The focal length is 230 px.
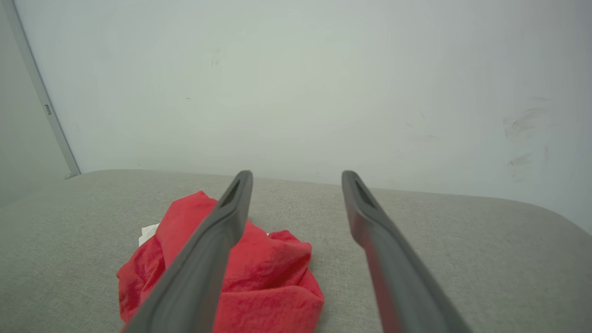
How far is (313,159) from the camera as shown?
0.63 meters

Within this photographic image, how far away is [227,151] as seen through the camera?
683 mm

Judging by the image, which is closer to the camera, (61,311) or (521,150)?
(61,311)

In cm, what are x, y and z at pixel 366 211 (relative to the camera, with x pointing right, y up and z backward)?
(2.6, -1.7, -8.1)

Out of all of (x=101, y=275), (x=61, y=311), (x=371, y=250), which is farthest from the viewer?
(x=101, y=275)

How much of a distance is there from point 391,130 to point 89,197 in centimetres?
67.5

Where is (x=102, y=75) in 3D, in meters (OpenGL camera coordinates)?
(-0.606, 0.280, -0.688)

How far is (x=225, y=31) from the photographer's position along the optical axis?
555 millimetres

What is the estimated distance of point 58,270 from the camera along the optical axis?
0.27 meters

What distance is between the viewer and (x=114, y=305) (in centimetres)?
22.7

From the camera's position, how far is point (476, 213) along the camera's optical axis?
0.36 meters

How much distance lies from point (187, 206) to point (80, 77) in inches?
32.72

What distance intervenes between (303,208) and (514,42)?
54.1 centimetres

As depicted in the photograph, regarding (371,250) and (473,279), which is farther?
(473,279)

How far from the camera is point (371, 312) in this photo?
213 mm

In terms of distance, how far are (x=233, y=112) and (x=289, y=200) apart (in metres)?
0.35

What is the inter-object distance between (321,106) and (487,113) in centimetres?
37.3

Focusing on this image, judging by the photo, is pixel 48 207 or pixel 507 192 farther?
pixel 507 192

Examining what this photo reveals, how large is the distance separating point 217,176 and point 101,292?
30.8 centimetres

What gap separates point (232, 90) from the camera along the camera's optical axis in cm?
60.7

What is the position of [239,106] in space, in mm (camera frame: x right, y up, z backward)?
(-150, 158, -620)

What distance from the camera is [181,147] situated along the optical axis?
2.353ft

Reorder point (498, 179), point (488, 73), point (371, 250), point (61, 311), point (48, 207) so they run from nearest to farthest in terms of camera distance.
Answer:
point (371, 250), point (61, 311), point (48, 207), point (488, 73), point (498, 179)
